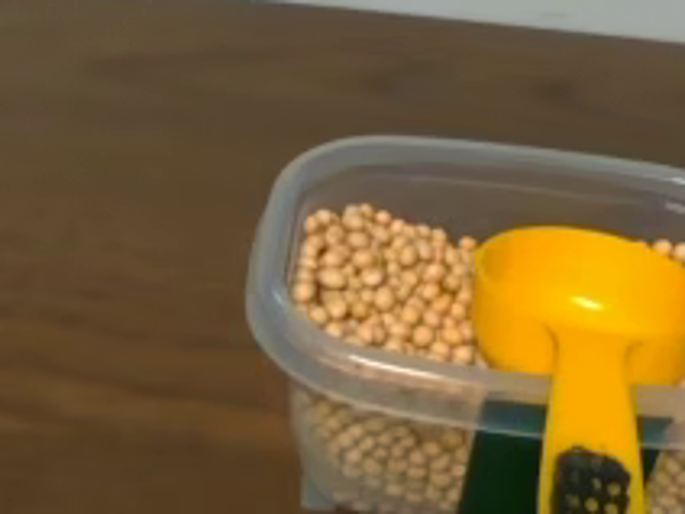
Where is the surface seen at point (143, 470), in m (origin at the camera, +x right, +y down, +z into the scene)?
(-0.059, 0.062, 0.316)

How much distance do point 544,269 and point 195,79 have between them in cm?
25.4

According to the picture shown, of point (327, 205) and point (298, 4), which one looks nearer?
point (327, 205)

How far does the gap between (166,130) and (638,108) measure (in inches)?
9.60

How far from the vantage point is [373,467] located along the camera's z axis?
28.6 centimetres

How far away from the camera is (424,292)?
12.15 inches

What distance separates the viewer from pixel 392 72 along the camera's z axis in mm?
540

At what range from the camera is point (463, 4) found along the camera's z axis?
0.605 meters

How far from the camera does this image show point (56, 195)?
426 millimetres

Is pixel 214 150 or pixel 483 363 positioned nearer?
pixel 483 363

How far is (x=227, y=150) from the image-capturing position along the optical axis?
46.2cm

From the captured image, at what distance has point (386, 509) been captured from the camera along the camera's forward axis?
0.982 feet

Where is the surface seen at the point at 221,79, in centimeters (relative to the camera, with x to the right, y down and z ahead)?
(-6.0, -8.9, 51.8)

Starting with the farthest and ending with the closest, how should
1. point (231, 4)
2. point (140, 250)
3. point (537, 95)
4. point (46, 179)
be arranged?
point (231, 4) → point (537, 95) → point (46, 179) → point (140, 250)

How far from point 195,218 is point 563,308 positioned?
16.7 centimetres

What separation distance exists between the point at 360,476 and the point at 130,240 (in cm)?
15.7

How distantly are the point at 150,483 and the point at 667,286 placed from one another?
0.531ft

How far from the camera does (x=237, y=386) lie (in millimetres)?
347

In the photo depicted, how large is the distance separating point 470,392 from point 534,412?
0.052 feet

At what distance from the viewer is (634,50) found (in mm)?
599

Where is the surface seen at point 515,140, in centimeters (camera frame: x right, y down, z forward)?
(8.2, -5.6, 49.5)

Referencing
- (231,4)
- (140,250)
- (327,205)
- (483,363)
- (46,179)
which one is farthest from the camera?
(231,4)

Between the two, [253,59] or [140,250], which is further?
[253,59]
